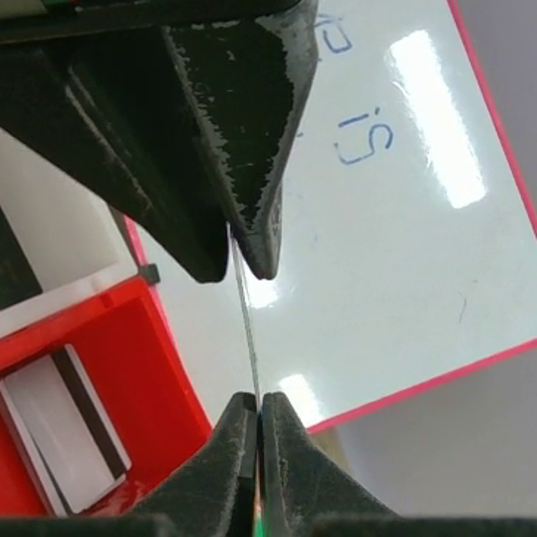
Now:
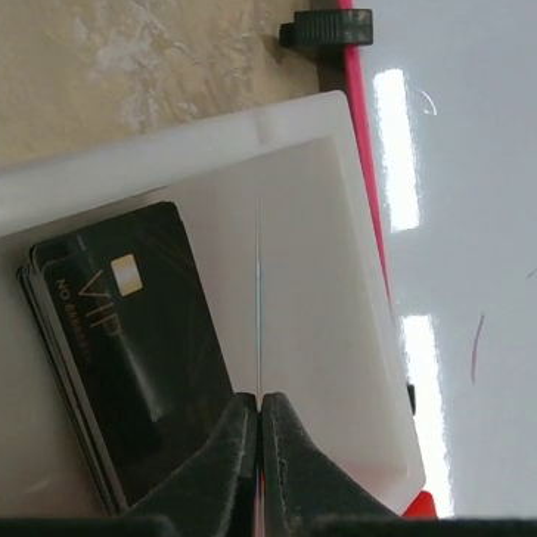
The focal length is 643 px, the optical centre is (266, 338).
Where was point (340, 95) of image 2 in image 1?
hidden
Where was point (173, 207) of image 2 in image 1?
out of view
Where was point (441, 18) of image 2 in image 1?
hidden
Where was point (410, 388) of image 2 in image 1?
[155, 266]
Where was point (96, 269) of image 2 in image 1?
out of view
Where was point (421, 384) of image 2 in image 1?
[162, 264]
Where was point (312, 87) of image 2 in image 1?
hidden
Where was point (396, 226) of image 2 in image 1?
hidden
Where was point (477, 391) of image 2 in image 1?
hidden
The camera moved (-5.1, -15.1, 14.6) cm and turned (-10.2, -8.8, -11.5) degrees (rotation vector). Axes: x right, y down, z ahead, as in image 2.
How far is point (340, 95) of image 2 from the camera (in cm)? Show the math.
Match in image 1: hidden, so can't triangulate
Depth ≈ 16.4 cm
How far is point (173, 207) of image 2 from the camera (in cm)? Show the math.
Match in image 1: out of view, so can't triangulate
Depth ≈ 20.5 cm
